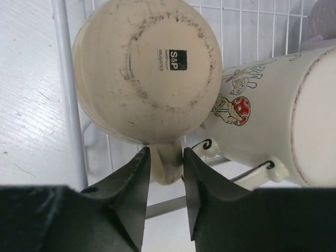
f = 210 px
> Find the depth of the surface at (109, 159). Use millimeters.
233 mm.
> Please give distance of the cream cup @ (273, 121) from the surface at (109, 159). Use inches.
6.9 in.
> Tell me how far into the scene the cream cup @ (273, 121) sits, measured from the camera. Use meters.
0.130 m.
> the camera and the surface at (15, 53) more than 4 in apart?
Yes.
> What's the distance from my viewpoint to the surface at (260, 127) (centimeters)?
13.9 cm.
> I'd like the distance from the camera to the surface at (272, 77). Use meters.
0.134 m.
